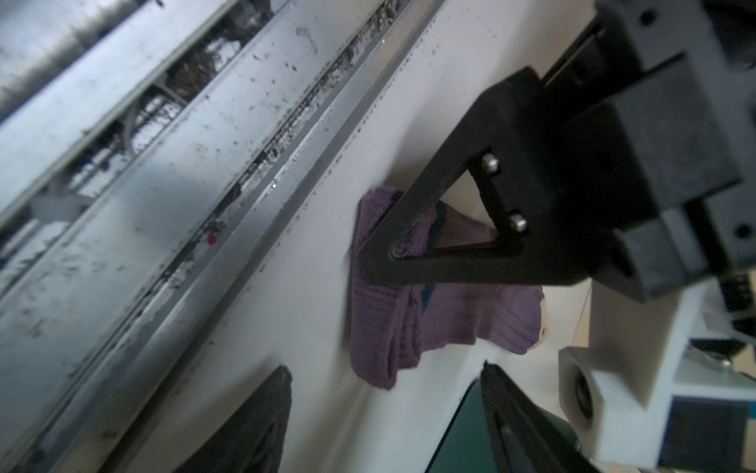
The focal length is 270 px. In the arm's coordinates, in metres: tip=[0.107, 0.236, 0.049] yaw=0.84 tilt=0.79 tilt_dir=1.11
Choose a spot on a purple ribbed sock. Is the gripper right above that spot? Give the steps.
Purple ribbed sock: at (410, 319)
Spot straight below the gripper: (322, 329)
Offset right in the picture ≈ 0.024 m
Offset up in the picture ≈ 0.009 m
Picture right, in the arm's axes = (cos(yaw), sin(yaw)) = (cos(0.84), sin(0.84)) = (0.667, 0.745)
Picture up, in the arm's axes = (-sin(yaw), cos(yaw)) = (-0.745, 0.667)
Move = offset right × picture right + offset up × picture up = 0.024 × (0.667, 0.745) + 0.009 × (-0.745, 0.667) = (0.009, 0.024) m
Target = tip + move = (0.107, 0.236) + (0.009, 0.024) = (0.116, 0.260) m
Length of the move = √(0.009² + 0.024²) = 0.026 m
Lined up (within 0.02 m)? 0.026 ≥ 0.02, so no
